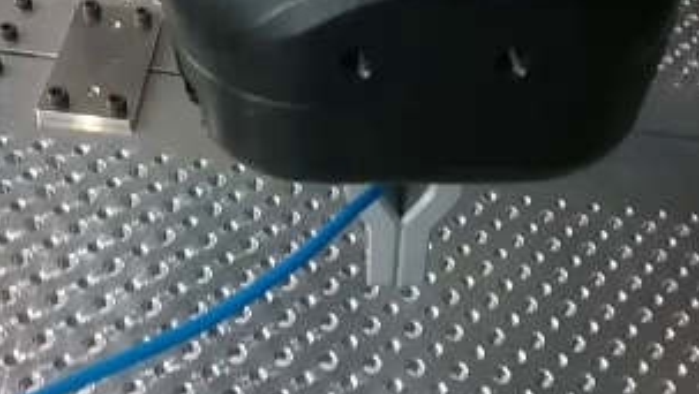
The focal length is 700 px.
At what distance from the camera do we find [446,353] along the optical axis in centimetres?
32.0

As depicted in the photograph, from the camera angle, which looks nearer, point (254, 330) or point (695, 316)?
point (254, 330)

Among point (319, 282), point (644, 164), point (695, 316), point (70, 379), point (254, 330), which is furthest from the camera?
point (644, 164)

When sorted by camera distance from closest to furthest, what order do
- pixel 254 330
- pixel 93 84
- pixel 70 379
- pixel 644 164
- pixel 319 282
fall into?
pixel 70 379
pixel 254 330
pixel 319 282
pixel 93 84
pixel 644 164

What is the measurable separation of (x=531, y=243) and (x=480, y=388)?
0.095 m

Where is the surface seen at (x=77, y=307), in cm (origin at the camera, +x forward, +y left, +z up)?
(30.5, 11.9, -4.9)

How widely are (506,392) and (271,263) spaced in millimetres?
125

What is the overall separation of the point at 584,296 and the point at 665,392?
0.059 metres

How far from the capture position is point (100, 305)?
30.9 cm

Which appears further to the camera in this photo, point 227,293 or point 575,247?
point 575,247

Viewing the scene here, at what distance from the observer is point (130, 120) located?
37.9 centimetres

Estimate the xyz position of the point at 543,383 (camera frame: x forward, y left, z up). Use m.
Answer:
(0.319, -0.089, -0.086)

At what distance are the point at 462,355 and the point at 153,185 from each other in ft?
0.577

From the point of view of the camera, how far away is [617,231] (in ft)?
1.276

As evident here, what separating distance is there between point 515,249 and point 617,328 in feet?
0.205

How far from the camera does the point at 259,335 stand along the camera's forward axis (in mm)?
313

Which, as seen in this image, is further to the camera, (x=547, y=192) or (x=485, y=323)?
(x=547, y=192)

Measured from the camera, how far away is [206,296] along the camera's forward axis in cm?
31.9

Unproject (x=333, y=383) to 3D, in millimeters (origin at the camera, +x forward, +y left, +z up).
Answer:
(301, 7, -81)

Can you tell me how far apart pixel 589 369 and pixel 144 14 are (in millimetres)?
322

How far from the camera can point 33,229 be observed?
331 millimetres

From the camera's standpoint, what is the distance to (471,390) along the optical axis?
12.17 inches

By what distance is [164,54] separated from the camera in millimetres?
425
